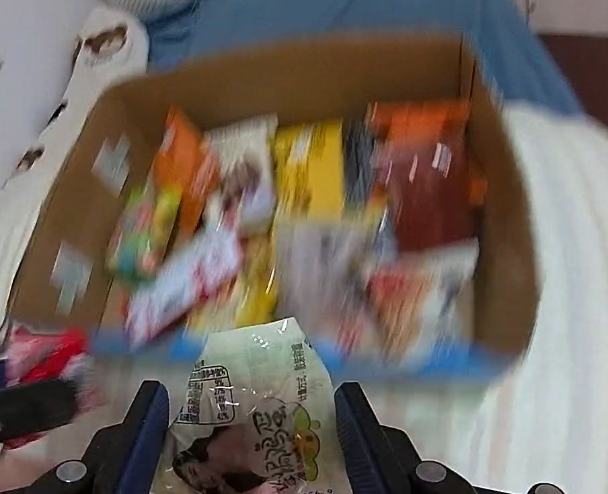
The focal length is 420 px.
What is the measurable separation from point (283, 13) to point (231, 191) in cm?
125.4

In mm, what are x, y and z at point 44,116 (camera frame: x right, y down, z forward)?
(-956, -519, 1293)

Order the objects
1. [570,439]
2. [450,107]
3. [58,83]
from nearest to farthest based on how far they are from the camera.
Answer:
[570,439] → [450,107] → [58,83]

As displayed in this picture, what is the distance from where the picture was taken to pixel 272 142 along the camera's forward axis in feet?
1.350

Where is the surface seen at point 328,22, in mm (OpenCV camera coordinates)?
(101, -755, 1252)

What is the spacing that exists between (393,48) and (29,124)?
4.650 ft

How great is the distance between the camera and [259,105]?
408mm

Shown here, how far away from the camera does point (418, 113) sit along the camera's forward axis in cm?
35.7

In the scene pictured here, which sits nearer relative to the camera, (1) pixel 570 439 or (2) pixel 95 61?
(1) pixel 570 439

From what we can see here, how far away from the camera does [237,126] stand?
431 mm

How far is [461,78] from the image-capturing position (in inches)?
13.33

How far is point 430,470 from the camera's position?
77 mm

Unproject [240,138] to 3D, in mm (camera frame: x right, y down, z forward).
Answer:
(-63, -113, 414)

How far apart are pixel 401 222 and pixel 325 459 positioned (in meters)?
0.238

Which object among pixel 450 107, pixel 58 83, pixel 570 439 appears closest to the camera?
pixel 570 439

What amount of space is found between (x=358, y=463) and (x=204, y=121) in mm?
411

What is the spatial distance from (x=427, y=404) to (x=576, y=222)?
0.743ft

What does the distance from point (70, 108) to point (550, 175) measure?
1516mm

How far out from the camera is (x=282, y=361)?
0.380 ft

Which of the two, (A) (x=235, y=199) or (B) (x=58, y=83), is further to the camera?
(B) (x=58, y=83)

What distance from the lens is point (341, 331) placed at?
11.57 inches

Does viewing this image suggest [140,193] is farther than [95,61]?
No

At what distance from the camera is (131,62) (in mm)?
1363
